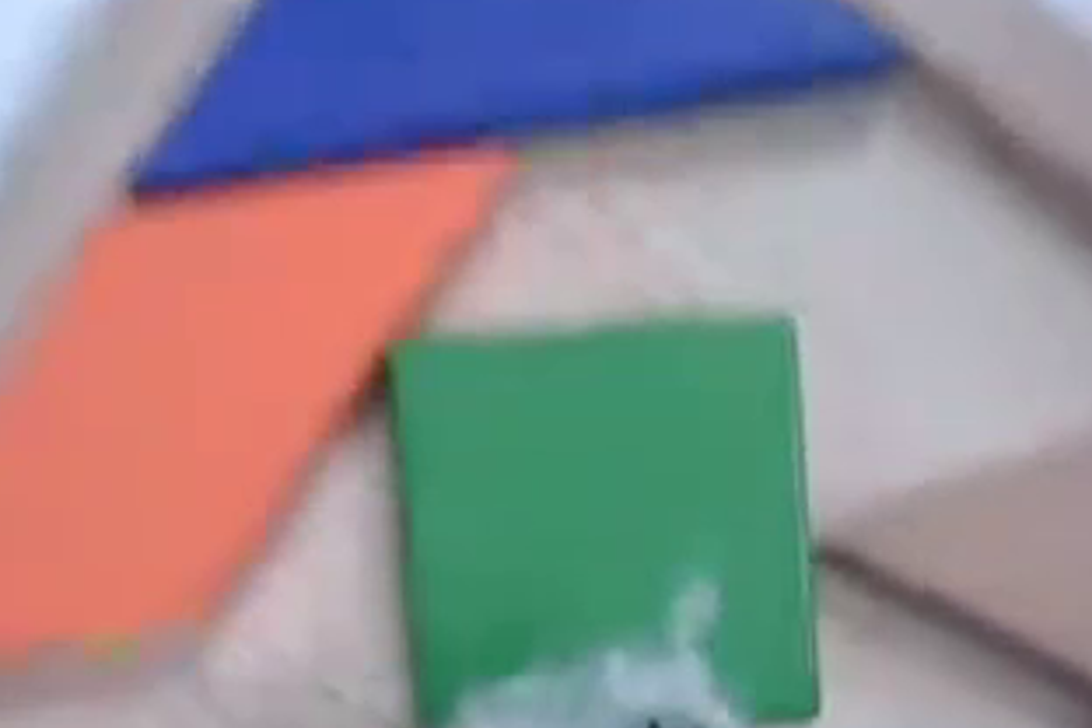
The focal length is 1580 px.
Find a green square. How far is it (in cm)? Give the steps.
Pixel: (603, 474)
Opposite edges: (405, 544), (806, 515)
Size in the image = sqrt((806 - 405)**2 + (544 - 515)**2) = 402 px
Real size ~ 3.7 cm
Depth = focal length * real size / size in the image = 1580 * 3.7 / 402 = 14.5 cm
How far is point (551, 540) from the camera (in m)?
0.143
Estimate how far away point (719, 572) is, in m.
0.143
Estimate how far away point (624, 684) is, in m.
0.143
